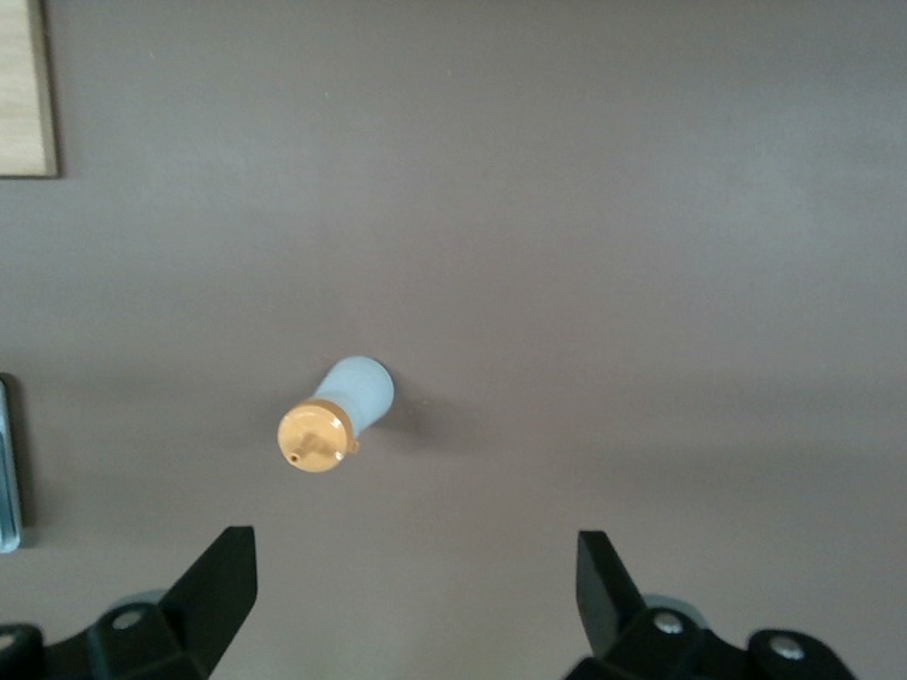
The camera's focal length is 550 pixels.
The left/right gap between the gripper fingers and the orange cap located at <313, 439> measures 93 mm left.
The forward offset of the orange cap located at <313, 439> from the gripper's fingertips along the gripper's pointing direction is 241 mm.
